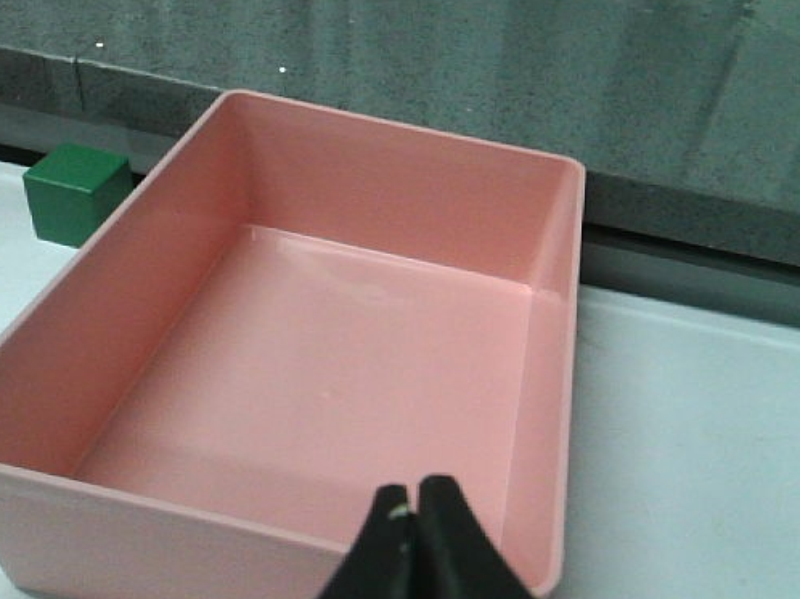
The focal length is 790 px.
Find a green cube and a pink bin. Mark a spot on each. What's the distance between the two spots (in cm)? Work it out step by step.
Green cube: at (79, 183), depth ~ 51.0 cm
Pink bin: at (322, 312), depth ~ 51.4 cm
Gap in the image plane ~ 17.5 cm
Depth gap = 51.4 - 51.0 = 0.4 cm
Straight-line distance = sqrt(gap in the image plane**2 + depth gap**2) = sqrt(17.5**2 + 0.4**2) = 17.5 cm
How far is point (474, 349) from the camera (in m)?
0.508
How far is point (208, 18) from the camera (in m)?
0.616
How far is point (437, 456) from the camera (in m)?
0.438
